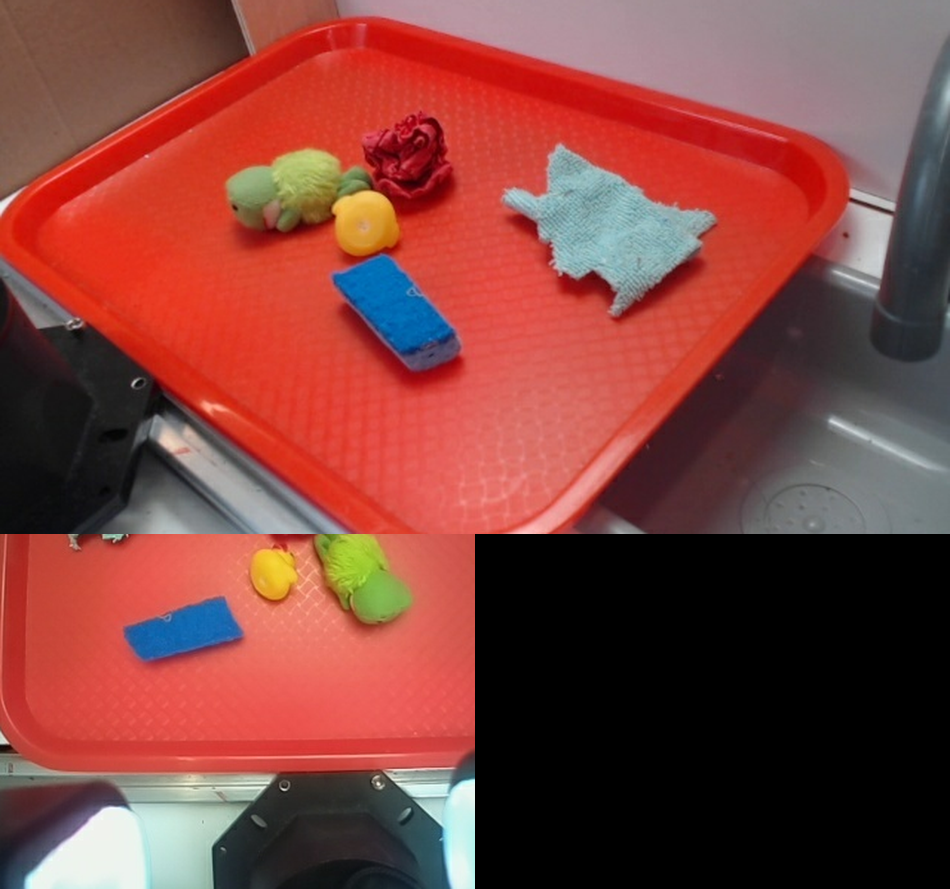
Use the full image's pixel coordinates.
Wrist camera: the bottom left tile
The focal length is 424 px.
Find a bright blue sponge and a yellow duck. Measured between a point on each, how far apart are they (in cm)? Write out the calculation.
Bright blue sponge: pixel (182, 629), depth ≈ 26.8 cm
Yellow duck: pixel (273, 574), depth ≈ 26.7 cm
Difference in the image plane ≈ 6.7 cm
Depth difference = 26.8 − 26.7 = 0.1 cm
Distance = √(difference in the image plane² + depth difference²) = √(6.7² + 0.1²) = 6.7 cm
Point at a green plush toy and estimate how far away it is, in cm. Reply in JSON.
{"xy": [361, 577], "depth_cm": 25.9}
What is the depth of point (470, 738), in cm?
28.4
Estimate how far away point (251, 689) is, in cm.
28.3
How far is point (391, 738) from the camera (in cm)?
28.4
